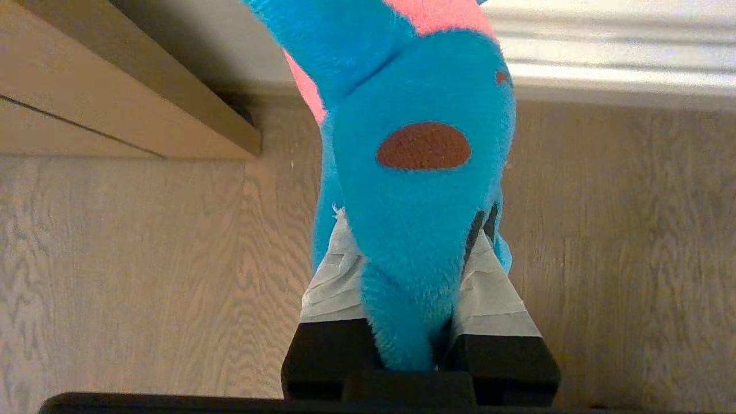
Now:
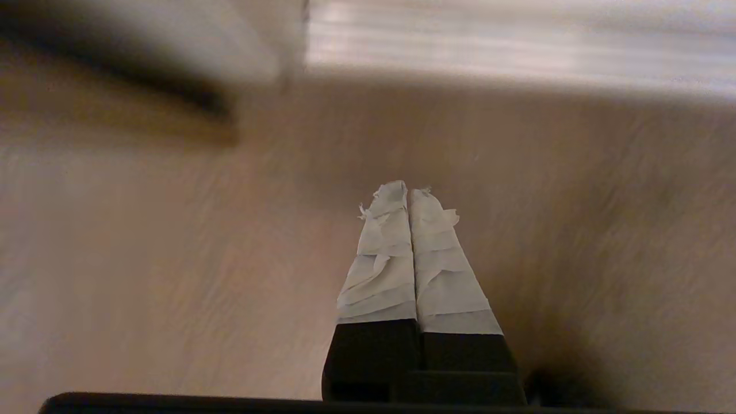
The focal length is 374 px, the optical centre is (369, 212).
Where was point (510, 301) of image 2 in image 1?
[553, 321]
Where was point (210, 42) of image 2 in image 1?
[243, 31]
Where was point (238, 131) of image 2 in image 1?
[265, 141]
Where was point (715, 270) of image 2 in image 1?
out of view
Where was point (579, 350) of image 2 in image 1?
[642, 384]
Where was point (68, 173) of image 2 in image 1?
[97, 183]
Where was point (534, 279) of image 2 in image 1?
[579, 296]
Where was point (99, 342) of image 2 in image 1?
[104, 362]
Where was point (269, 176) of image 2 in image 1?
[292, 184]
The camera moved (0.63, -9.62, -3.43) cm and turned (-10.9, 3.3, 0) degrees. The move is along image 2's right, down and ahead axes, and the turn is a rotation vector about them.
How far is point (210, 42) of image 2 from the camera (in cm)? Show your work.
In image 1: (243, 31)
Lens distortion: small
Corrected for the turn = (243, 31) rotated by (10.9, -3.3, 0) degrees = (201, -73)
Parallax in y = -73 − 42 = -115 px
Pixels from centre = -73 − 212 = -285 px
Depth = (focal length × move down − pixels from centre × move ahead) ÷ parallax = (374 × (-9.62) − (-285) × (-3.43)) ÷ (-115) = (-3597.88 − 977.55) ÷ (-115) = -4575.43 ÷ (-115) = 39.8 cm
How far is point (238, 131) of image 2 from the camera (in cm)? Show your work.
In image 1: (265, 141)
Lens distortion: small
Corrected for the turn = (265, 141) rotated by (10.9, -3.3, 0) degrees = (235, 61)
Parallax in y = 61 − 131 = -70 px
Pixels from centre = 61 − 212 = -151 px
Depth = (focal length × move down − pixels from centre × move ahead) ÷ parallax = (374 × (-9.62) − (-151) × (-3.43)) ÷ (-70) = (-3597.88 − 517.93) ÷ (-70) = -4115.81 ÷ (-70) = 58.8 cm
